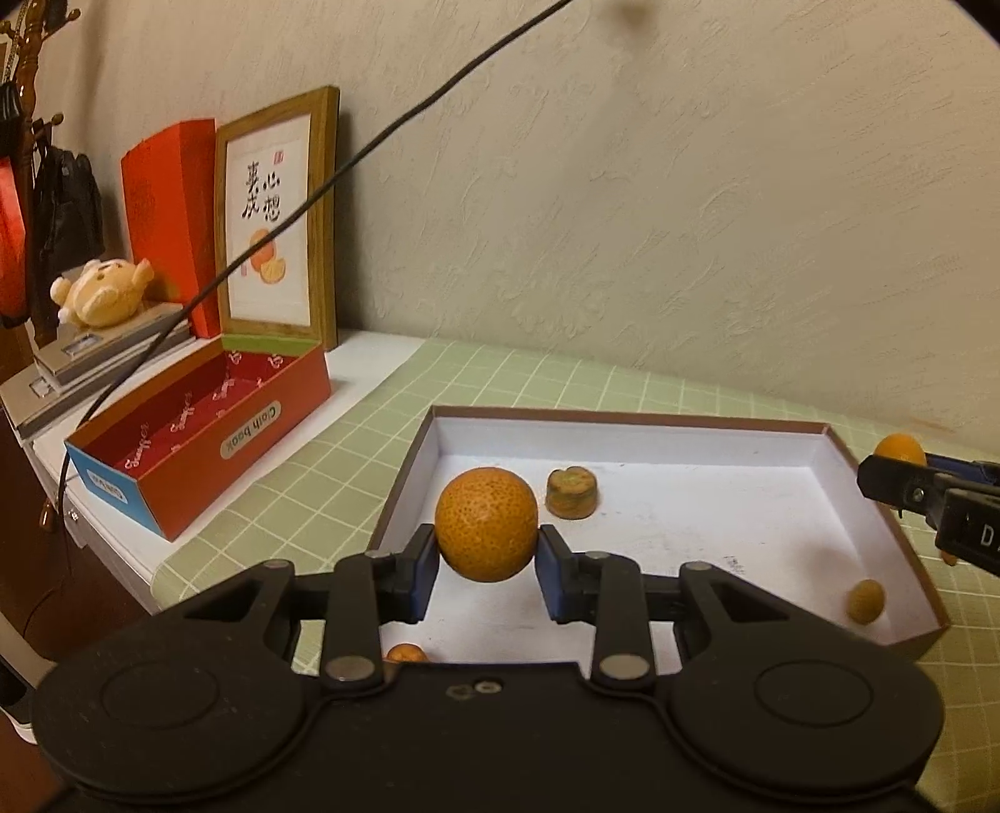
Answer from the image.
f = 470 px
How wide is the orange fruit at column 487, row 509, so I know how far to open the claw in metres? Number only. 0.032
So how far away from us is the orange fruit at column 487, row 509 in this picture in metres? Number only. 0.137
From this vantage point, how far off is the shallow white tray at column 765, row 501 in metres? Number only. 0.304
